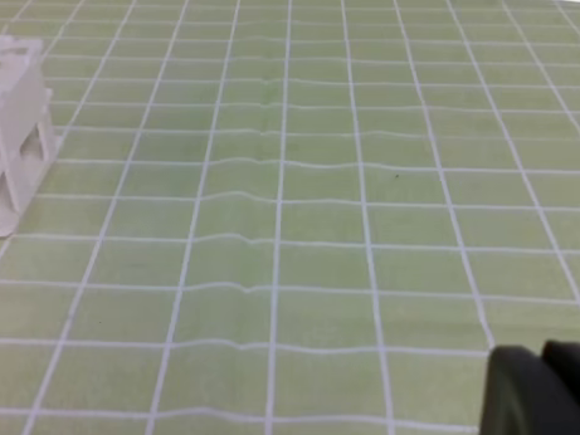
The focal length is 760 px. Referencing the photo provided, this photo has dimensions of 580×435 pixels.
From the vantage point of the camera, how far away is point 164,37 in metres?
0.623

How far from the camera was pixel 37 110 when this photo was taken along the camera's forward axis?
1.366 ft

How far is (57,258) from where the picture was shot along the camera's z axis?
377 mm

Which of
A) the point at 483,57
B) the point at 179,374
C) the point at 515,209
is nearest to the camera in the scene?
the point at 179,374

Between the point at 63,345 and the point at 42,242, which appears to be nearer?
the point at 63,345

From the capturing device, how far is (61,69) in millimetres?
566

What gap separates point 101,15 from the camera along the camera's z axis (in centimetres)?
66.3

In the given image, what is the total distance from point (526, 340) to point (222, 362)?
133mm

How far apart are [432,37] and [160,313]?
39.0 centimetres

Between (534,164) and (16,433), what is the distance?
328 millimetres

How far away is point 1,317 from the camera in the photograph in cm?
34.0

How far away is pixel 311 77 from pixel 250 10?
0.149 metres

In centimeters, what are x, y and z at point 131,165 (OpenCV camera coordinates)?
(-9.5, -3.1, 45.5)

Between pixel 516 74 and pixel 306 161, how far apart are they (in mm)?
206

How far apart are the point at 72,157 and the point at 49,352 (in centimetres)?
16.9

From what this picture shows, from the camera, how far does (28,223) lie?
401mm

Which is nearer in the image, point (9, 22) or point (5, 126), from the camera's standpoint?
point (5, 126)

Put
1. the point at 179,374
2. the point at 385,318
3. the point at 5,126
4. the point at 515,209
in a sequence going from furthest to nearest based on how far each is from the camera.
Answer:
the point at 515,209
the point at 5,126
the point at 385,318
the point at 179,374

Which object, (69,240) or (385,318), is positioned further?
(69,240)

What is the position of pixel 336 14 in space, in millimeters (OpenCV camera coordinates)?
(40, -177, 680)

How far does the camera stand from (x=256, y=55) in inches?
23.50

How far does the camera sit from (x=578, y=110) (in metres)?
0.532

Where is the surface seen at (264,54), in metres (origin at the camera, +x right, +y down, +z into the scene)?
(-0.020, -0.126, 0.600)
